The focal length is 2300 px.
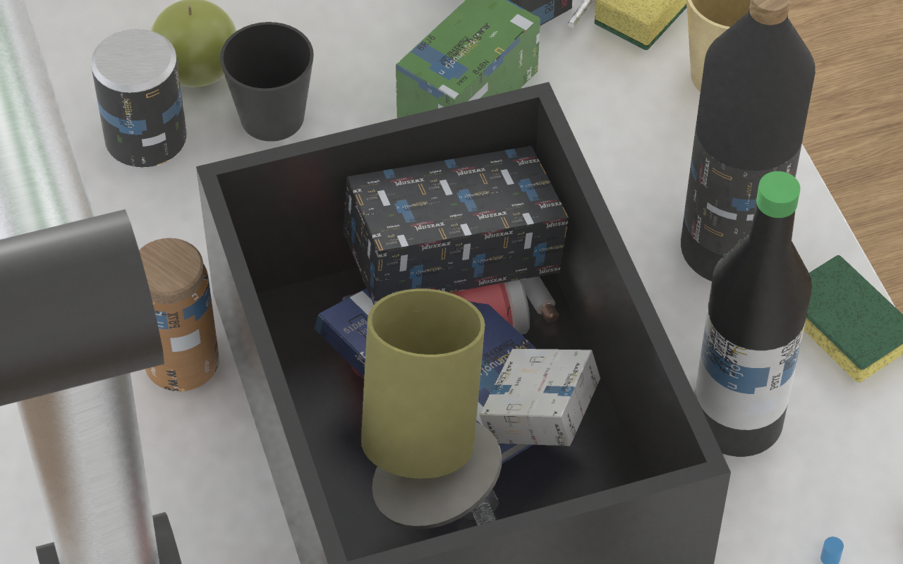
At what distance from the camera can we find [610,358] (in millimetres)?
1879

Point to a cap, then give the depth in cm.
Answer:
[832,550], 180.8 cm

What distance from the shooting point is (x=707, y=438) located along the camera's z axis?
1.693 m

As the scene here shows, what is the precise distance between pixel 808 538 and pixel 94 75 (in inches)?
28.47

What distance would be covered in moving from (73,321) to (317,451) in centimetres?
69.8

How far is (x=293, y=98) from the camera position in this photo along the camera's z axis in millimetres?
2041

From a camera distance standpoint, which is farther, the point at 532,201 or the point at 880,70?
the point at 880,70

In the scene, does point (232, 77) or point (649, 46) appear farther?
point (649, 46)

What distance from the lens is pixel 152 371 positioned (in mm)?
1907

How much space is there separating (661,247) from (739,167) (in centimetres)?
17.0

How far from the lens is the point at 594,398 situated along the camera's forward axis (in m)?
1.916

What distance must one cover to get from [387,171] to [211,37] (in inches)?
11.11

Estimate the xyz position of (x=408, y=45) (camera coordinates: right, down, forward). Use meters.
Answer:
(-0.041, -0.222, 2.160)

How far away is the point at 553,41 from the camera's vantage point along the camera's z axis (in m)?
2.164

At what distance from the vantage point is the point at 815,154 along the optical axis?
327.5 centimetres

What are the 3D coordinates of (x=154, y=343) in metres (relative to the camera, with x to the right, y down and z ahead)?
(-0.157, 0.033, 1.220)

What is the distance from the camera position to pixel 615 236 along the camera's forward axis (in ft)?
5.927

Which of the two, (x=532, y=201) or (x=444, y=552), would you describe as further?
(x=532, y=201)
